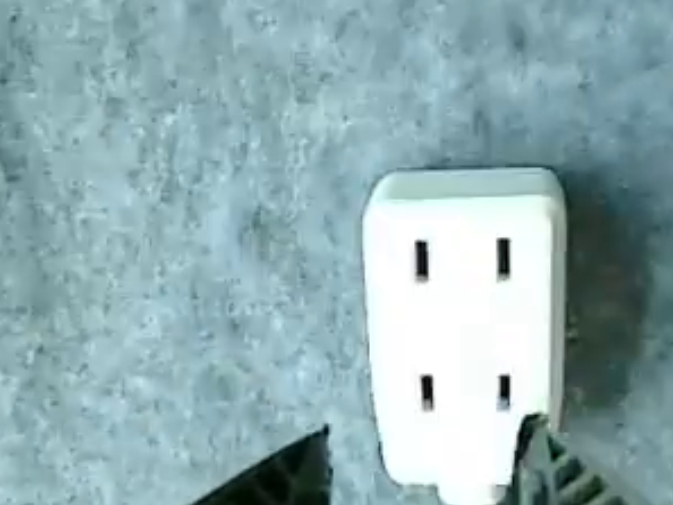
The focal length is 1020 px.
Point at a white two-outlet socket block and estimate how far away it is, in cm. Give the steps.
Position in the image: (461, 327)
Endpoints: (368, 338), (563, 338)
Apparent size = 563 - 368 = 195 px
Physical size: about 2.9 cm
Depth = focal length * physical size / apparent size = 1020 * 2.9 / 195 = 15.2 cm
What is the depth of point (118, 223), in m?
0.175
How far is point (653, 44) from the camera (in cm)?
15.1
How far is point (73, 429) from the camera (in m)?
0.190
